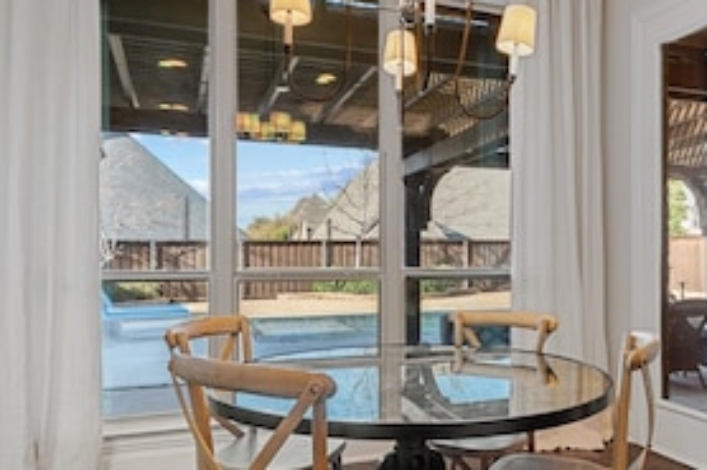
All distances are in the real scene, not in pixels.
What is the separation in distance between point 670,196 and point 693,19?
36.9 inches

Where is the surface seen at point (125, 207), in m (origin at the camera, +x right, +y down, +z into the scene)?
(-1.09, -0.14, 3.70)

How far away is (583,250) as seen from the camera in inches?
161

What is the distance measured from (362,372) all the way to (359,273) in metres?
1.61

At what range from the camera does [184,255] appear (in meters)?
3.76

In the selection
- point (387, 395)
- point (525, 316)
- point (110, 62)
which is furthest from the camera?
point (110, 62)

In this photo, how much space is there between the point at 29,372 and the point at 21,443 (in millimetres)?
294

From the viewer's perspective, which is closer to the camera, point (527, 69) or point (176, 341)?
point (176, 341)

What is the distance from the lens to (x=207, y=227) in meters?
3.78

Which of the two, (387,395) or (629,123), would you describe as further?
(629,123)

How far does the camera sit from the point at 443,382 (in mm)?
2208

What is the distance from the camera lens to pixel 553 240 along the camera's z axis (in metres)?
4.00

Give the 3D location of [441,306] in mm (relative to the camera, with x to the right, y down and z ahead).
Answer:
(532, 418, 4158)

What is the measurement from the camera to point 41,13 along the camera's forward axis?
3.36 meters

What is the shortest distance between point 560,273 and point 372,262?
108cm

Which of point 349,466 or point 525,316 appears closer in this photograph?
point 525,316

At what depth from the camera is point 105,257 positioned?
3.65 metres

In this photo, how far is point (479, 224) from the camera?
4.22m

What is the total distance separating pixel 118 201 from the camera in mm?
3693

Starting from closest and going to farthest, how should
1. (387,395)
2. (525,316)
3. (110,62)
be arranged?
(387,395) < (525,316) < (110,62)

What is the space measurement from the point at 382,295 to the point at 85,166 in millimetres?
1632

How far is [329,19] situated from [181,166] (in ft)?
3.77

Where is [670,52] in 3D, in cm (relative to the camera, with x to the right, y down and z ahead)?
(175, -101, 377)
